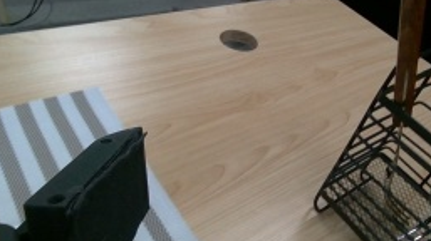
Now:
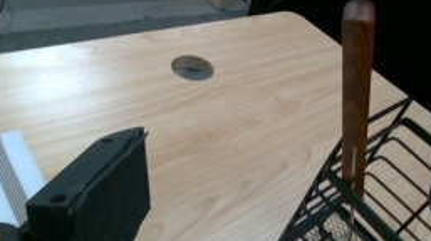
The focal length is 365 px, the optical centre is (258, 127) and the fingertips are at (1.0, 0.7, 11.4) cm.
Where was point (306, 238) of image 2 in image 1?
[351, 178]
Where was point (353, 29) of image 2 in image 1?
out of view
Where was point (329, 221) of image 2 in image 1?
[371, 165]
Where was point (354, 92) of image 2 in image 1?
[411, 18]
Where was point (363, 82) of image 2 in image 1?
[418, 9]
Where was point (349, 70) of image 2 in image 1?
out of view
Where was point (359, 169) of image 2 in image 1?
[409, 95]
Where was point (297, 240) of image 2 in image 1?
[344, 178]
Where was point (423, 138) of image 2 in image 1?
out of view
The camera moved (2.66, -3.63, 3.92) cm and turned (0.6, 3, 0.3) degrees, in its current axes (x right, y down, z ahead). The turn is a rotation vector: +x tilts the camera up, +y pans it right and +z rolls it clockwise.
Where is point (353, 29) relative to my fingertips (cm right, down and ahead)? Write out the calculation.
Same point in image 1: out of view, so can't triangulate
Estimated depth ~ 11.8 cm
Right of the camera = (x - centre x) * depth / focal length = (353 - 258) * 11.8 / 365 = 3.1 cm
Down from the camera = (y - centre y) * depth / focal length = (29 - 127) * 11.8 / 365 = -3.2 cm
Offset = (right, down, depth) - fingertips = (3.1, -3.2, 11.8) - (1.0, 0.7, 11.4) = (2.1, -3.9, 0.4) cm
Between the fingers? no
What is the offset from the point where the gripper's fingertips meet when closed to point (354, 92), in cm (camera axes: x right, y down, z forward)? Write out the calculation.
Same point in image 1: (411, 18)
Lens distortion: small
Without the rotation = (411, 18) rotated by (-0.6, -3, -0.3) degrees = (388, 24)
Parallax in y = 24 - 92 = -68 px
Pixels from centre = 24 - 127 = -103 px
Depth = (focal length * move down - pixels from centre * move ahead) / parallax = (365 * (-3.63) - (-103) * 3.92) / (-68) = (-1324.95 - (-403.76)) / (-68) = -921.19 / (-68) = 13.5 cm
Right of the camera = (x - centre x) * depth / focal length = (354 - 258) * 13.5 / 365 = 3.6 cm
Down from the camera = (y - centre y) * depth / focal length = (92 - 127) * 13.5 / 365 = -1.3 cm
Offset = (right, down, depth) - fingertips = (3.6, -1.3, 13.5) - (1.0, 0.7, 11.4) = (2.6, -2.0, 2.1) cm
Between the fingers? no
